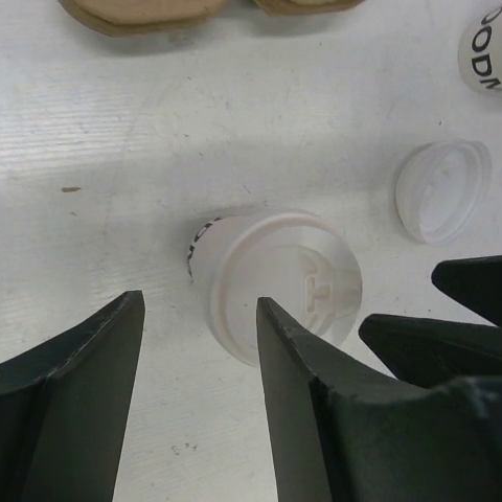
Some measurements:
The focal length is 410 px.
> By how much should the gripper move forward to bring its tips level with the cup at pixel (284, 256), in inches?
Roughly 2.0 in.
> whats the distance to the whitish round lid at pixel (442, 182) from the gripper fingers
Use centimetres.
That's about 29.8 cm.
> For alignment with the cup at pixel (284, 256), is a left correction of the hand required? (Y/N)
N.
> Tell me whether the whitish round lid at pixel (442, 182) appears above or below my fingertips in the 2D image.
In the 2D image, the whitish round lid at pixel (442, 182) is above the fingertips.
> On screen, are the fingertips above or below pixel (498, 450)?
In the image, the fingertips are above pixel (498, 450).
